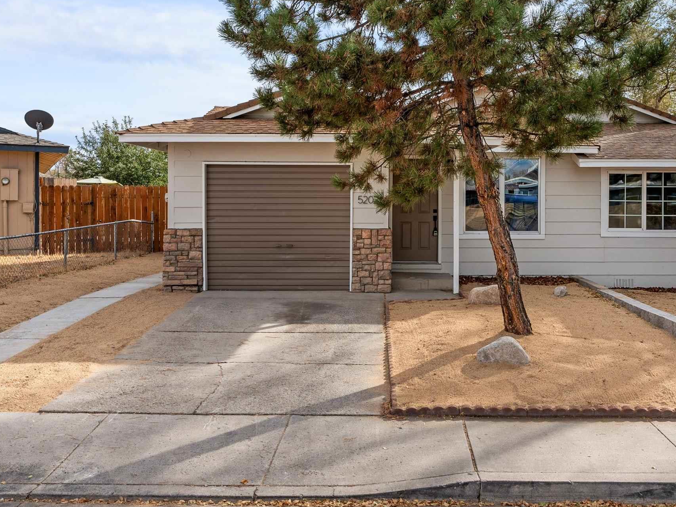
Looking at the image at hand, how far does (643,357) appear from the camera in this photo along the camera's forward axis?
6813 millimetres

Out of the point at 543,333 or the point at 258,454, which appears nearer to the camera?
the point at 258,454

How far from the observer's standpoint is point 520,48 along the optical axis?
670 cm

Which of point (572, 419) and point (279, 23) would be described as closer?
point (572, 419)

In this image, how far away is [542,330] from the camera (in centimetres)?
794

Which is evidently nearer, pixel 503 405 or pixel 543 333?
pixel 503 405

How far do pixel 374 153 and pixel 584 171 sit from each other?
5126mm

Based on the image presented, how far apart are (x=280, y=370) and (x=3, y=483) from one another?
2.89 meters

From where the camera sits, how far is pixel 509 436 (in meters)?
5.29

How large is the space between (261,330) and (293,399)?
2688mm

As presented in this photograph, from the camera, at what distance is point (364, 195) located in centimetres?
1151

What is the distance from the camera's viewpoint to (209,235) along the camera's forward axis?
11877mm

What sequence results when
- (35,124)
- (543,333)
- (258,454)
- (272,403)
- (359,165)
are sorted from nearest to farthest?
(258,454)
(272,403)
(543,333)
(359,165)
(35,124)

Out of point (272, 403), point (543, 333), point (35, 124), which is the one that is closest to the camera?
point (272, 403)

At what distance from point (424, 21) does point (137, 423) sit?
436 centimetres

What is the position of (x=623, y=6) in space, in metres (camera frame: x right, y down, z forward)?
(3.00, -2.60, 6.87)

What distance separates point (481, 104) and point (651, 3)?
2.11m

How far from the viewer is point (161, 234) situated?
2055cm

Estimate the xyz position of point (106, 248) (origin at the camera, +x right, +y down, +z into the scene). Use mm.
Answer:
(-6041, -163, 18999)

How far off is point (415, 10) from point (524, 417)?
391 cm

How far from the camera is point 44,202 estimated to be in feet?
61.0

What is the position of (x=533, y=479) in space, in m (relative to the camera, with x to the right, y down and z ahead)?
(1.29, 1.48, 4.51)

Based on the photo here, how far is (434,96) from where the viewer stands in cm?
799
